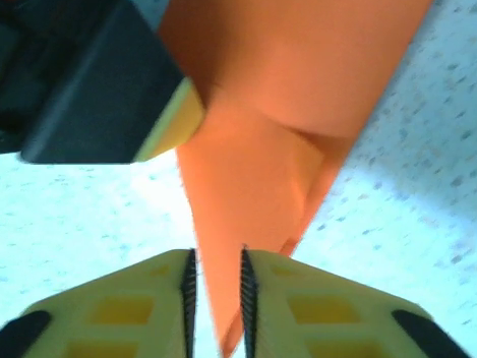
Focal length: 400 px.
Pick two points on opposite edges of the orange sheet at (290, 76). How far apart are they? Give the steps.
Actual size ≈ 9.6 cm
Edges: (168, 8), (366, 118)
Size in the image = √((366 - 168)² + (118 - 8)²) = 227 px
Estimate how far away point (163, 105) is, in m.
0.136
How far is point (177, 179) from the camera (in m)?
0.181
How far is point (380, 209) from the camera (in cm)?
14.7
